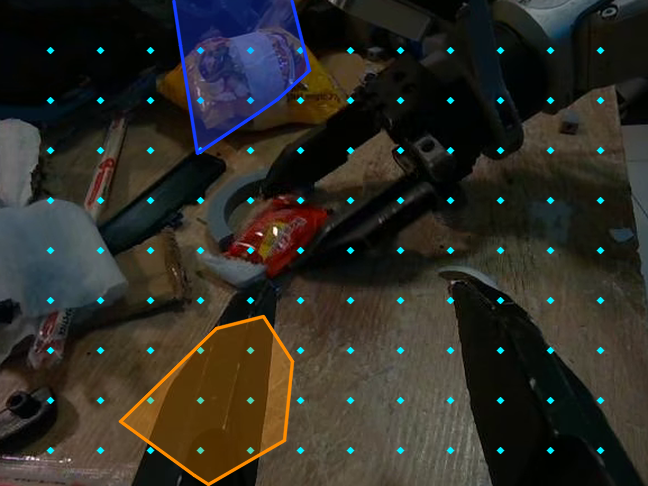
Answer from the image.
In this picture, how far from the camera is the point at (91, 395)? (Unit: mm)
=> 192
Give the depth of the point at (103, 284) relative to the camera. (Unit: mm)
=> 198
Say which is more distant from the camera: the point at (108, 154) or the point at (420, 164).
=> point at (108, 154)
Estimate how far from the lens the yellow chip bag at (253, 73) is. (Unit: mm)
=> 285
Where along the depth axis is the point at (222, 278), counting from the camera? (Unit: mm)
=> 228
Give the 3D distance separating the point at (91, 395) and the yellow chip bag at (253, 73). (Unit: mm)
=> 200
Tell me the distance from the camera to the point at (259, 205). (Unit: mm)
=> 255
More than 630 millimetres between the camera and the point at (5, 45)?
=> No.
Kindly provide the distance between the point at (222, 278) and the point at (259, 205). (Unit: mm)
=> 49
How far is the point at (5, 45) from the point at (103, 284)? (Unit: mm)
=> 182
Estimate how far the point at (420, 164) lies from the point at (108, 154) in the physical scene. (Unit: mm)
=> 204
